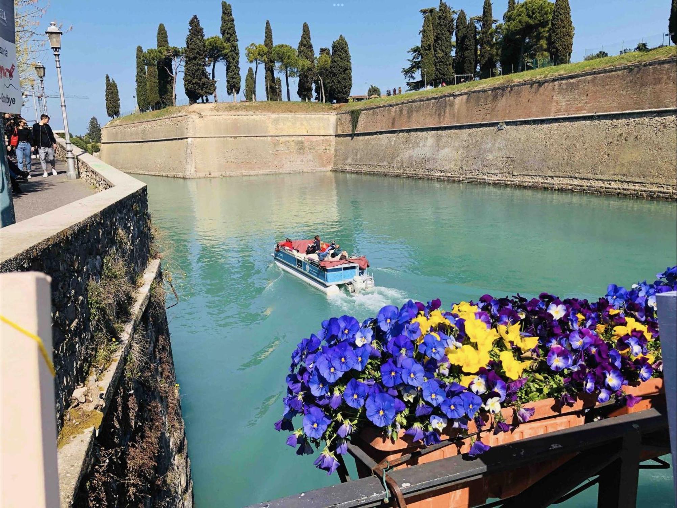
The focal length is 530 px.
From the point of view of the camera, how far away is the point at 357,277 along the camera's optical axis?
1213cm

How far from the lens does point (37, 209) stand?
22.1 ft

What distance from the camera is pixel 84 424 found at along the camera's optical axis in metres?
2.53

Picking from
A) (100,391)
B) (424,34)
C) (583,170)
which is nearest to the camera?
(100,391)

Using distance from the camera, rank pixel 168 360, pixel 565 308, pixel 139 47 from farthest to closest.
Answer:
pixel 139 47 > pixel 168 360 > pixel 565 308

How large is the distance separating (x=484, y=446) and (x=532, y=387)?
0.33m

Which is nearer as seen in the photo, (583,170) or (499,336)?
(499,336)

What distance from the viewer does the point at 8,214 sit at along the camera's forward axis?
3.27 meters

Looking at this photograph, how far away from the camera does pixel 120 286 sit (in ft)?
12.7

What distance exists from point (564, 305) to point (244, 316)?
31.1ft

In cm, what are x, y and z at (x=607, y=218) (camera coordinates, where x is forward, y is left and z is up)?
(1644, -839, 110)

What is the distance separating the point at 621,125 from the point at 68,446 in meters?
22.4

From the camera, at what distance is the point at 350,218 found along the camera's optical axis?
20235 millimetres

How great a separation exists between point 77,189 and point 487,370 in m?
9.24

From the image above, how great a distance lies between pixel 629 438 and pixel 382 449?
794 millimetres

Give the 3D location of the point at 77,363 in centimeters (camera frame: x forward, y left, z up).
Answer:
(281, 139, -58)

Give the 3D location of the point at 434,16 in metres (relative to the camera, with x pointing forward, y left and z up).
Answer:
(36.22, -6.61, 16.29)

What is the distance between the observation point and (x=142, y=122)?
42.0 metres

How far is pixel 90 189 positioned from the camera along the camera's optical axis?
921cm

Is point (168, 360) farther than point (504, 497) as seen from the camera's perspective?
Yes

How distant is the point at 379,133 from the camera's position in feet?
114

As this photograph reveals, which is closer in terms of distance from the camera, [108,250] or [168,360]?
[108,250]

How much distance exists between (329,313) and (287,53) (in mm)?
38097
